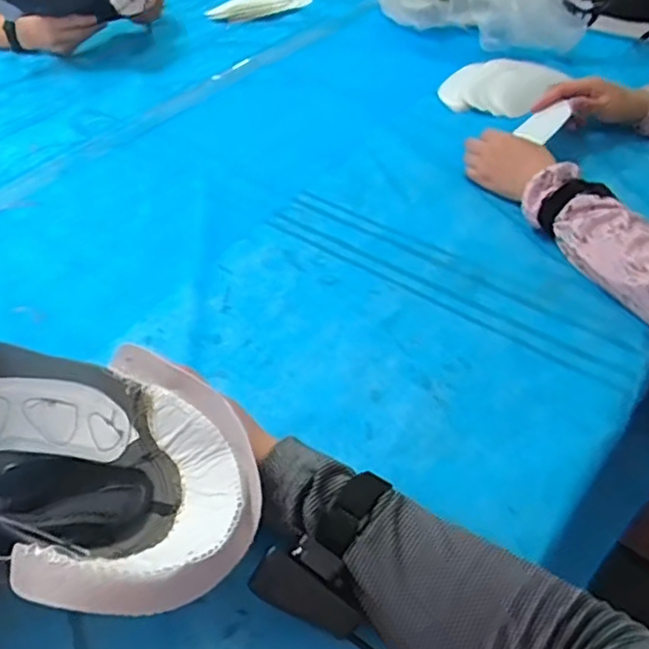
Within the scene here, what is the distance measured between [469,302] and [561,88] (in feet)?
1.214

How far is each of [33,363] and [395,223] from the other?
0.445 meters

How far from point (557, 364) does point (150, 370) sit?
1.263ft

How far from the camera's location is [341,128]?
91.4 cm

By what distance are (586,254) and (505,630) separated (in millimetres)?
416

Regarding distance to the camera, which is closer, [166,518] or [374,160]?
[166,518]

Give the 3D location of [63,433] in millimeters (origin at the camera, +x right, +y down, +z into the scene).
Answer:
(-190, 79, 457)

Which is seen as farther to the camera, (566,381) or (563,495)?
(566,381)

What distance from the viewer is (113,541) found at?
0.396 metres

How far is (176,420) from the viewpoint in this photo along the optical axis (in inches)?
18.02

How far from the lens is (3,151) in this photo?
0.861 meters

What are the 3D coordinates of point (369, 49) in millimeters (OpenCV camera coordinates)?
(76, -470, 1080)

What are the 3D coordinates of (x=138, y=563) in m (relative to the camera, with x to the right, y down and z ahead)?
(-0.106, 0.135, 0.362)

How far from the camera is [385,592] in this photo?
0.413m

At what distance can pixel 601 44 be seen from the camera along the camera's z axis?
3.631ft

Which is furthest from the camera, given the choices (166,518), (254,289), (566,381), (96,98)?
(96,98)

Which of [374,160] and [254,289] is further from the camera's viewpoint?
[374,160]

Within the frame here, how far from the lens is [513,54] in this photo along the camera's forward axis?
1.062m

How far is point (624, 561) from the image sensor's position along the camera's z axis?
0.883 meters

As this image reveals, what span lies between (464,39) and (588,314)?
0.640 metres

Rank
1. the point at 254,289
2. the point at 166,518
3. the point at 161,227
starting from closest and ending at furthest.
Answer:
1. the point at 166,518
2. the point at 254,289
3. the point at 161,227

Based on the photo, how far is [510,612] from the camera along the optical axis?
0.396 metres

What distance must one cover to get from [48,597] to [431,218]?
0.576 metres
